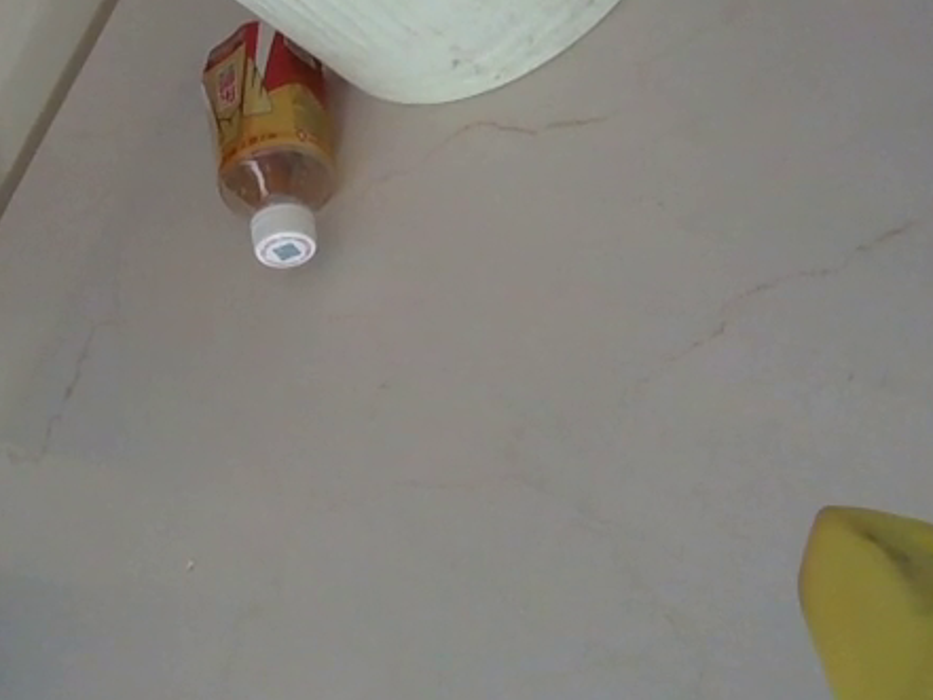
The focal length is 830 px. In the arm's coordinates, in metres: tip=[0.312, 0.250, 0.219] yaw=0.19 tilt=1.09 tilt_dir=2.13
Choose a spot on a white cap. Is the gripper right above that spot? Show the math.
White cap: pixel (284, 235)
Going straight down, the gripper lands at: (787, 642)
Error right in the image ≈ -0.174 m
Error up in the image ≈ 0.174 m
Image right, in the arm's axes = (cos(yaw), sin(yaw)) = (cos(0.19), sin(0.19)) = (0.982, 0.189)
Image up, in the arm's axes = (-sin(yaw), cos(yaw)) = (-0.189, 0.982)
Move = error right × image right + error up × image up = -0.174 × (0.982, 0.189) + 0.174 × (-0.189, 0.982) = (-0.204, 0.138) m
Target = tip + move = (0.312, 0.250) + (-0.204, 0.138) = (0.108, 0.388) m
Distance to move = √((-0.204)² + 0.138²) = 0.246 m
Lined up (within 0.02 m)? 0.246 ≥ 0.02, so no
